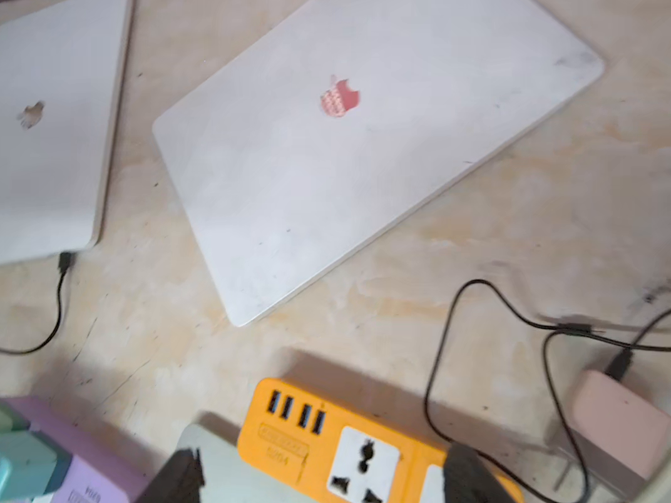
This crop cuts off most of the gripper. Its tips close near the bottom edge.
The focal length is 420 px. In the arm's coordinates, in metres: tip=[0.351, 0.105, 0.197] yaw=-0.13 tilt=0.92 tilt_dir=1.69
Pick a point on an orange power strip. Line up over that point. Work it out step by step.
Orange power strip: at (296, 435)
Spot straight below the gripper: (400, 462)
Gap right in the picture ≈ -0.061 m
Gap up in the picture ≈ 0.013 m
Picture right, in the arm's axes = (cos(yaw), sin(yaw)) = (cos(-0.13), sin(-0.13)) = (0.992, -0.130)
Picture up, in the arm's axes = (-sin(yaw), cos(yaw)) = (0.130, 0.992)
Move = gap right × picture right + gap up × picture up = -0.061 × (0.992, -0.130) + 0.013 × (0.130, 0.992) = (-0.059, 0.021) m
Target = tip + move = (0.351, 0.105) + (-0.059, 0.021) = (0.292, 0.126) m
Length of the move = √((-0.059)² + 0.021²) = 0.063 m
Lined up to begin with (within 0.02 m)? 0.063 ≥ 0.02, so no
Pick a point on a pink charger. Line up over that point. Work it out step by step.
Pink charger: at (620, 428)
Spot straight below the gripper: (400, 462)
Gap right in the picture ≈ 0.110 m
Gap up in the picture ≈ 0.017 m
Picture right, in the arm's axes = (cos(yaw), sin(yaw)) = (cos(-0.13), sin(-0.13)) = (0.992, -0.130)
Picture up, in the arm's axes = (-sin(yaw), cos(yaw)) = (0.130, 0.992)
Move = gap right × picture right + gap up × picture up = 0.110 × (0.992, -0.130) + 0.017 × (0.130, 0.992) = (0.111, 0.003) m
Target = tip + move = (0.351, 0.105) + (0.111, 0.003) = (0.462, 0.108) m
Length of the move = √(0.111² + 0.003²) = 0.111 m
Lined up to begin with (within 0.02 m)? 0.111 ≥ 0.02, so no
